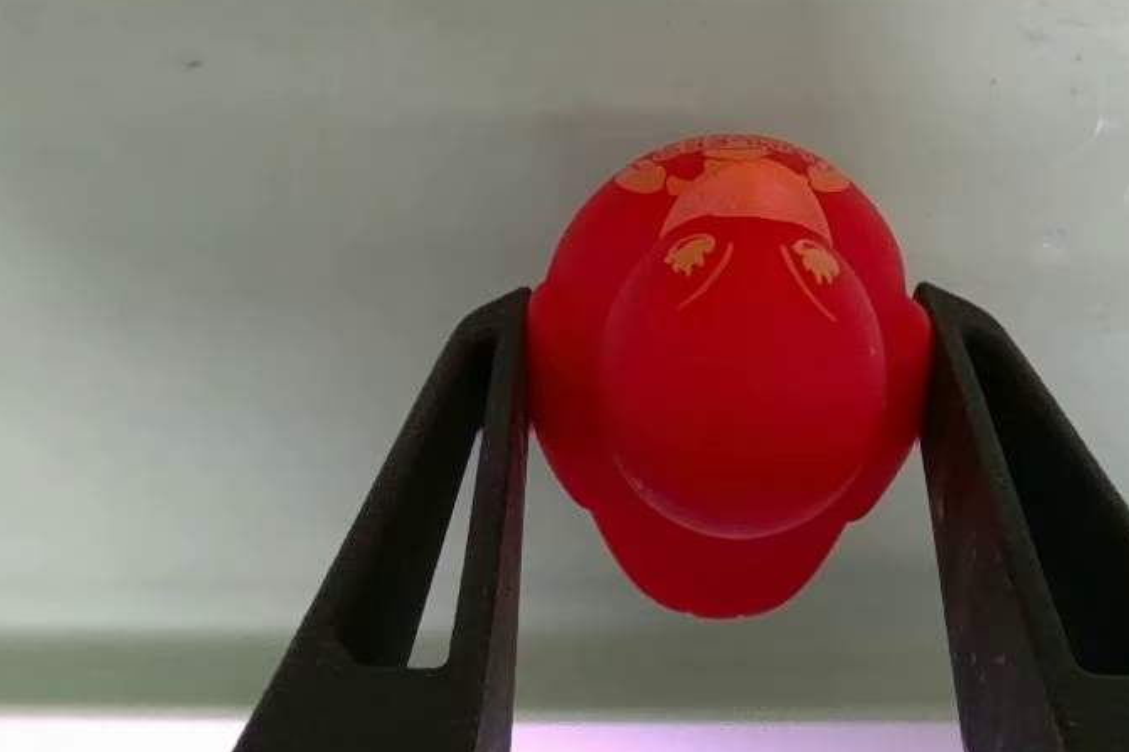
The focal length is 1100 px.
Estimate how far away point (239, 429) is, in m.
0.155
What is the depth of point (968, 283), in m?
0.138
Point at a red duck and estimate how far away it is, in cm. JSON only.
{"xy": [731, 377], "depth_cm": 10.7}
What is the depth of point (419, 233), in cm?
13.9
